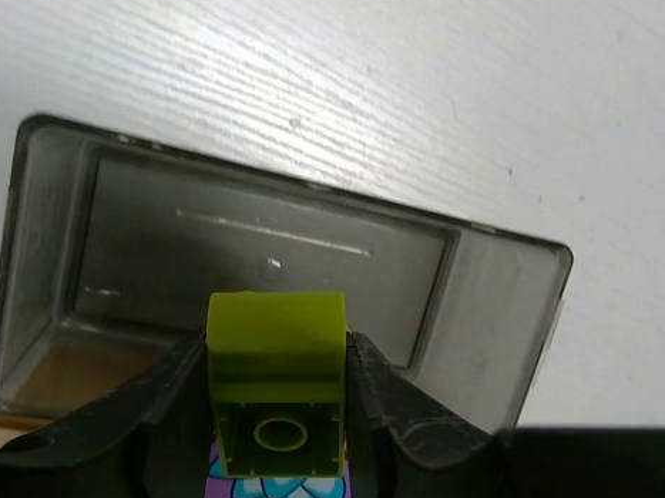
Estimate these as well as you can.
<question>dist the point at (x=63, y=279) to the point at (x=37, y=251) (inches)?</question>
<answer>1.9 inches</answer>
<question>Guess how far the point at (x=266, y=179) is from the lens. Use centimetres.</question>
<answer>20.9 centimetres</answer>
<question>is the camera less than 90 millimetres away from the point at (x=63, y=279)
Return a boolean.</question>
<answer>false</answer>
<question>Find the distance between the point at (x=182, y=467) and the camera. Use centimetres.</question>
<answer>10.2 centimetres</answer>
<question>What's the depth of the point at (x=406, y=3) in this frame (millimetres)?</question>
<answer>214 millimetres</answer>
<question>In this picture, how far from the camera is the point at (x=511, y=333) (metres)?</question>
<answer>0.194 metres</answer>
